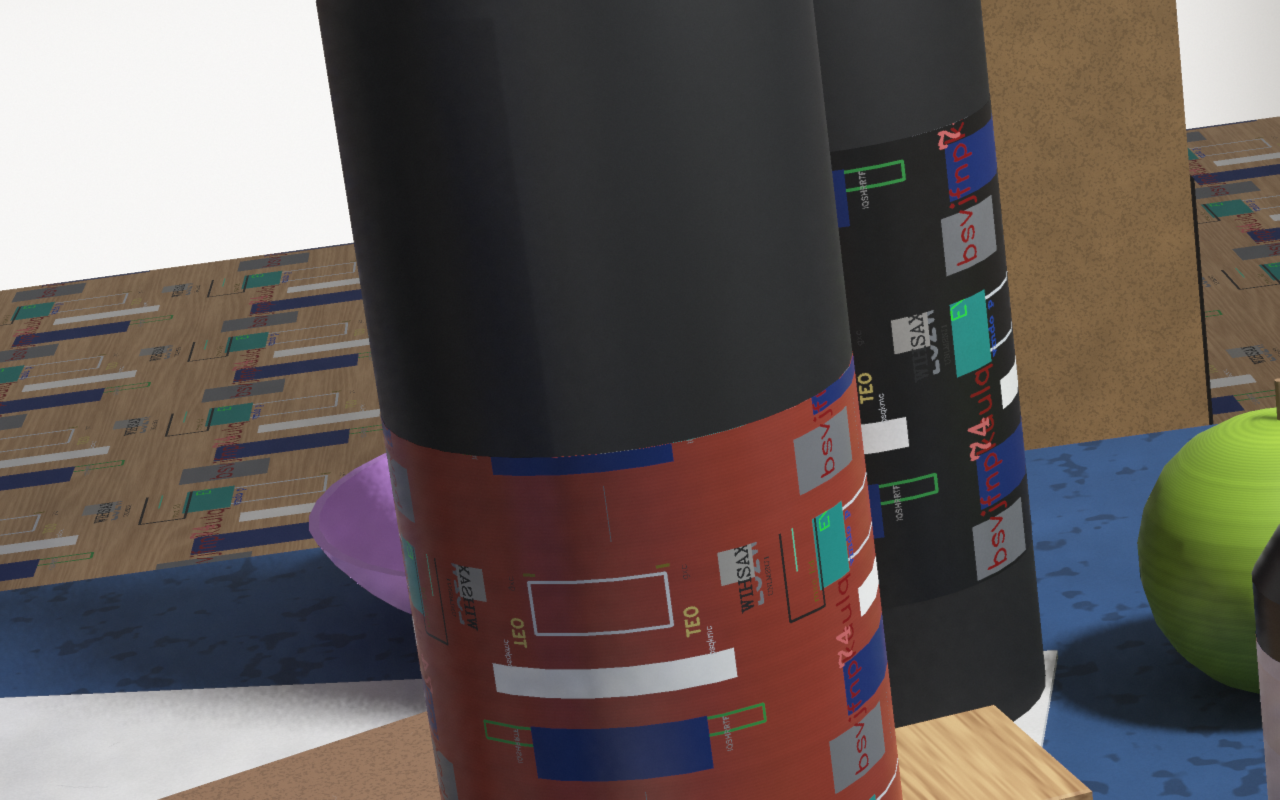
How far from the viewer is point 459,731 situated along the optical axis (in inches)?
23.07

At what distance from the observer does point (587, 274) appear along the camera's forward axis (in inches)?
21.31

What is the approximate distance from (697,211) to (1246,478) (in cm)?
27.4

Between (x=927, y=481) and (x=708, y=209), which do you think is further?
(x=927, y=481)

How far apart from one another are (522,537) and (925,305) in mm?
228

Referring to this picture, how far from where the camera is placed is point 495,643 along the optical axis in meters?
0.570

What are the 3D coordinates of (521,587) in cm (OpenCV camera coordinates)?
(-2.1, 3.3, 56.3)

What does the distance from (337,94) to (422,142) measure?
0.027 m

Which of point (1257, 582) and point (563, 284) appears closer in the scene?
point (563, 284)

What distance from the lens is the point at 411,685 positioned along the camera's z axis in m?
0.881

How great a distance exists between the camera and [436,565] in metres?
0.575

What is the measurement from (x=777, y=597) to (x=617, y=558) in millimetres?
31

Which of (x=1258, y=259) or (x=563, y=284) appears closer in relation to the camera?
(x=563, y=284)

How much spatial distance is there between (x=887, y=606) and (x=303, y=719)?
17.8 cm

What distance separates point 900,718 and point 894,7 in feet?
0.579

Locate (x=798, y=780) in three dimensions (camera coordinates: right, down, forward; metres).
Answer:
(0.029, 0.069, 0.577)

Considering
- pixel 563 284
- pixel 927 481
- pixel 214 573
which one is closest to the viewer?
pixel 563 284

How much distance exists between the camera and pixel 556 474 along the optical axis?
553 millimetres

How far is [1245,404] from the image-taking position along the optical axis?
3.886m

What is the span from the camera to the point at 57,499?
4.129 metres

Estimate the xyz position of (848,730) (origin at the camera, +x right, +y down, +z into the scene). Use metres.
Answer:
(0.038, 0.060, 0.584)

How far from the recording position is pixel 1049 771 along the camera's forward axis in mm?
661

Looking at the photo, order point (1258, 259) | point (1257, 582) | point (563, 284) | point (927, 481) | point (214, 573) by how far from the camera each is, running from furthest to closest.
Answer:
point (1258, 259) > point (214, 573) > point (927, 481) > point (1257, 582) > point (563, 284)
